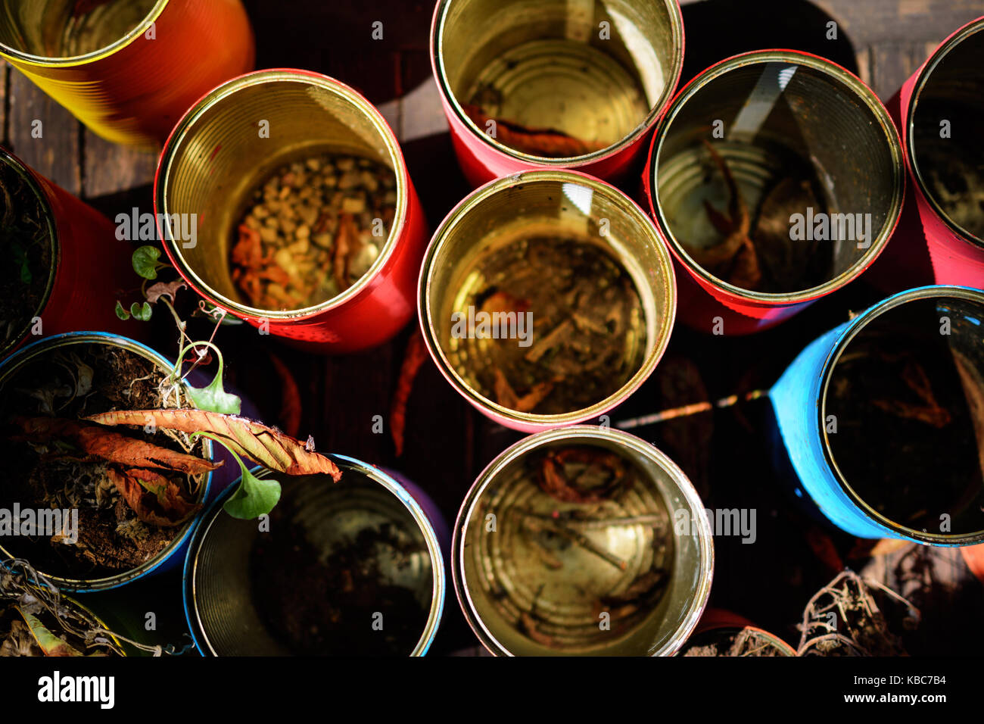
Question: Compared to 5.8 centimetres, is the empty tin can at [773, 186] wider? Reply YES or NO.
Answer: YES

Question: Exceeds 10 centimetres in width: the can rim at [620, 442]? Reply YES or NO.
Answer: NO

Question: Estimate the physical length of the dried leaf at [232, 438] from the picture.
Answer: Tip to tip, the dried leaf at [232, 438] measures about 6.7 centimetres.

